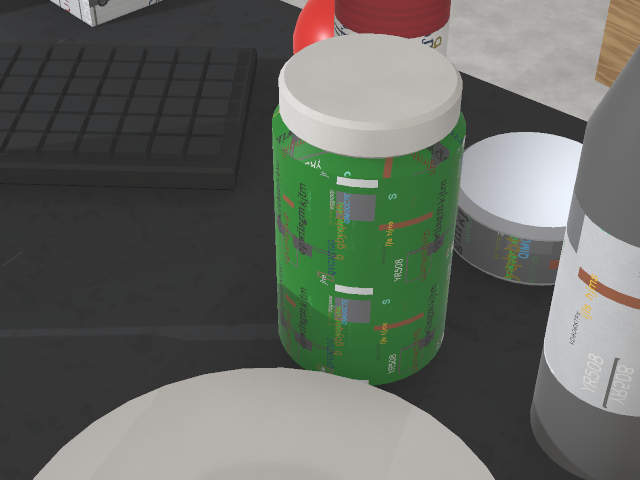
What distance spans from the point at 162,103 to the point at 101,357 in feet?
0.60

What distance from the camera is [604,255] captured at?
0.34 m

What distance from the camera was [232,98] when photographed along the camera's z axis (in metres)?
0.59

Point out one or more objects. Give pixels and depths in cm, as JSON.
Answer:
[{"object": "jar", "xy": [366, 204], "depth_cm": 36.9}]

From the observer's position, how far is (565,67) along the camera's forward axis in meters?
1.86

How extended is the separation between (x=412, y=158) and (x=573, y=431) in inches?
4.75

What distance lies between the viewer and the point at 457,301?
0.48m

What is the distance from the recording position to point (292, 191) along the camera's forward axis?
15.05 inches

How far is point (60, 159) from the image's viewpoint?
0.54 meters

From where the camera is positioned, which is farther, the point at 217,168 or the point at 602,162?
the point at 217,168

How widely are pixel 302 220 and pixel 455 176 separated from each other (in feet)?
0.19

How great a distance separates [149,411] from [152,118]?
0.21 m

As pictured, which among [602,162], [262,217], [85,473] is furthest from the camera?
[262,217]

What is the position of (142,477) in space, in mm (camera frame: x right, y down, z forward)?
(-66, 89, 389)

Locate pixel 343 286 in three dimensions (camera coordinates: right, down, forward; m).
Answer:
(0.009, 0.018, 0.395)

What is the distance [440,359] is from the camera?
44.9 centimetres

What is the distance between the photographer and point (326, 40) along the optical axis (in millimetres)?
397

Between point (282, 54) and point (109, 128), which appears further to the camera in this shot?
point (282, 54)
